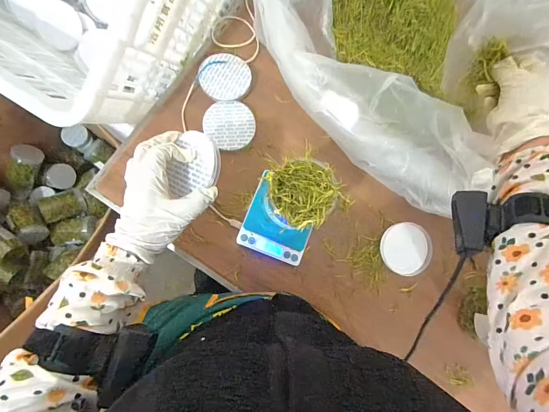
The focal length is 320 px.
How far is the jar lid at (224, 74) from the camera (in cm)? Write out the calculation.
Opposite edges: (197, 77), (252, 77)
Physical size ≈ 9.1 cm
Size in the image = 252 − 197 = 55 px
Distance from the camera = focal length × physical size / size in the image = 320 × 9.1 / 55 = 52.9 cm
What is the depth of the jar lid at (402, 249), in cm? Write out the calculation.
Opposite edges: (406, 222), (406, 276)
Physical size ≈ 9.0 cm
Size in the image = 276 − 222 = 54 px
Distance from the camera = focal length × physical size / size in the image = 320 × 9.0 / 54 = 53.3 cm
